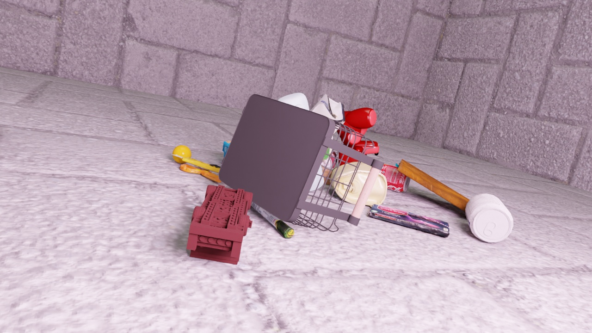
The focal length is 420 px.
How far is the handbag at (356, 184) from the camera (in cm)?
94.2
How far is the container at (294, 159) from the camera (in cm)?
70.3
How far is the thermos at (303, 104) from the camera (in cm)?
87.8
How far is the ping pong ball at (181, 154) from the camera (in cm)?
92.6
